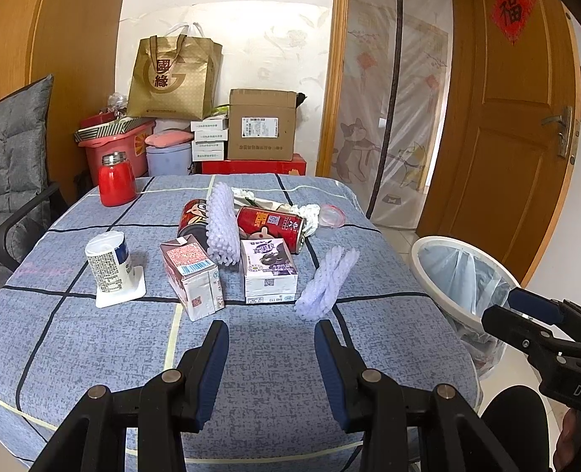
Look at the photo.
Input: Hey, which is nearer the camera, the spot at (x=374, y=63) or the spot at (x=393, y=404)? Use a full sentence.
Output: Weighing the spot at (x=374, y=63) against the spot at (x=393, y=404) for camera distance, the nearer is the spot at (x=393, y=404).
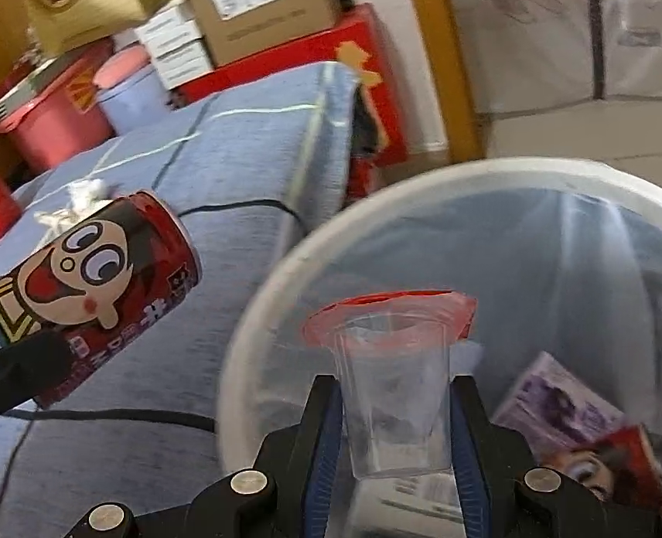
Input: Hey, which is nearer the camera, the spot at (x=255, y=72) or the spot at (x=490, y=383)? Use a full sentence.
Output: Weighing the spot at (x=255, y=72) against the spot at (x=490, y=383) for camera distance, the nearer is the spot at (x=490, y=383).
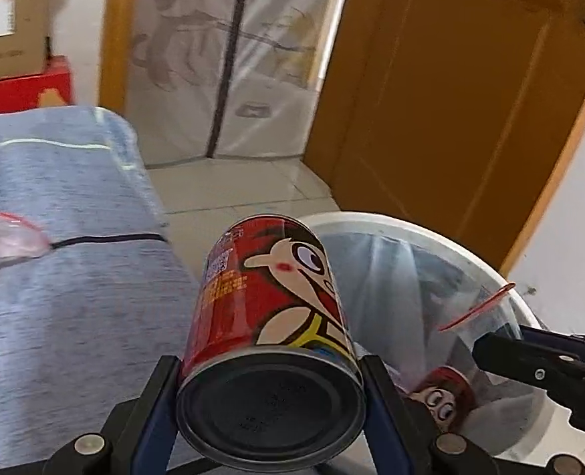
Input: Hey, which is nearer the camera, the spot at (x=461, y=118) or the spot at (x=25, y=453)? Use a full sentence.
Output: Weighing the spot at (x=461, y=118) against the spot at (x=25, y=453) for camera distance, the nearer is the spot at (x=25, y=453).
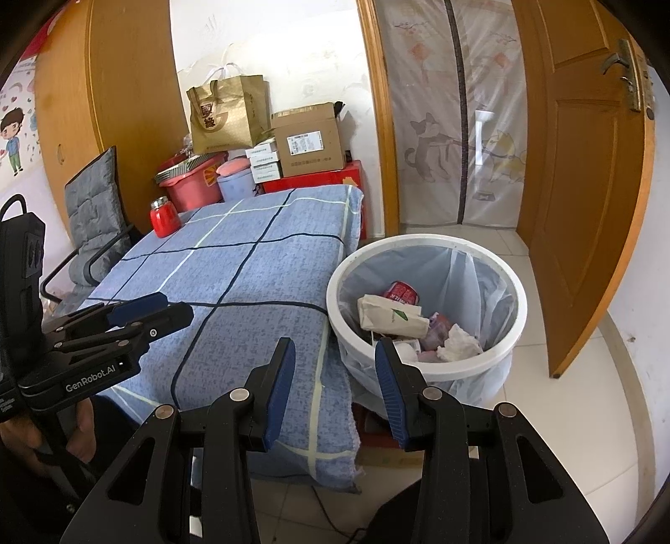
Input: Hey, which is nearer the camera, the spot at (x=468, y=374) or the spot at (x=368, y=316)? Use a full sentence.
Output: Weighing the spot at (x=468, y=374) against the spot at (x=368, y=316) for camera distance, the nearer is the spot at (x=468, y=374).
